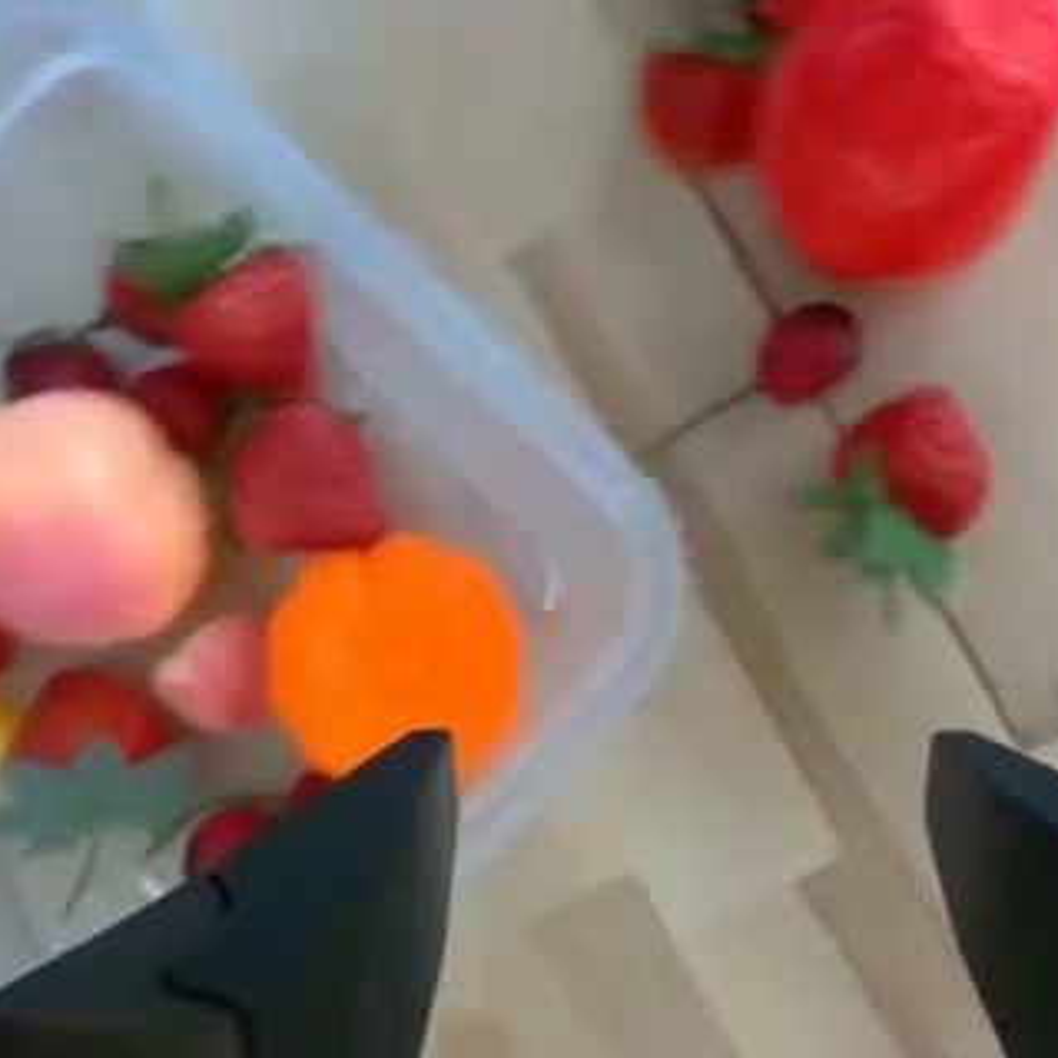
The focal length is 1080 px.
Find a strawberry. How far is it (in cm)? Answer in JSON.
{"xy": [303, 485], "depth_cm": 22.0}
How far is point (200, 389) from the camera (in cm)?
23.2
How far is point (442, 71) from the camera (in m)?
0.247
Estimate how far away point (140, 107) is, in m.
0.253
